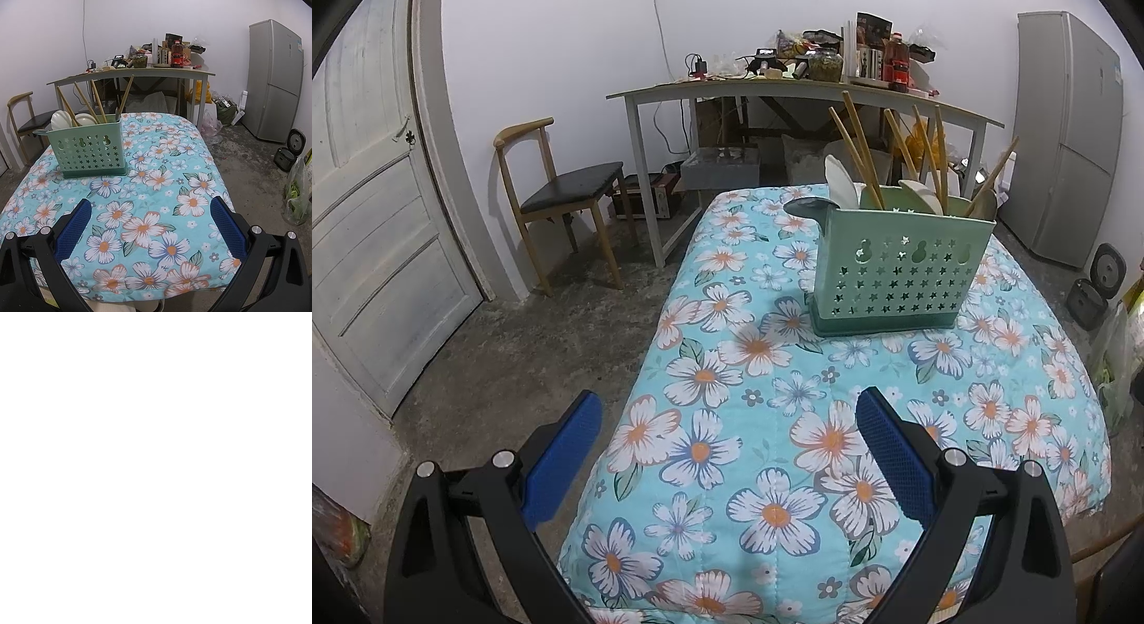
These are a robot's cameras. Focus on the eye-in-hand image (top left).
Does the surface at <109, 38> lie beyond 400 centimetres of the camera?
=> no
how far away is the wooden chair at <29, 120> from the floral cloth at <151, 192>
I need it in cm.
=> Best guess: 156.2 centimetres.
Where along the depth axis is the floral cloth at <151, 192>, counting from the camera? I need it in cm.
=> 32.1 centimetres or so.
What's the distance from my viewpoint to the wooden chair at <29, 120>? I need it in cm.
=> I'd say 107.2 centimetres.
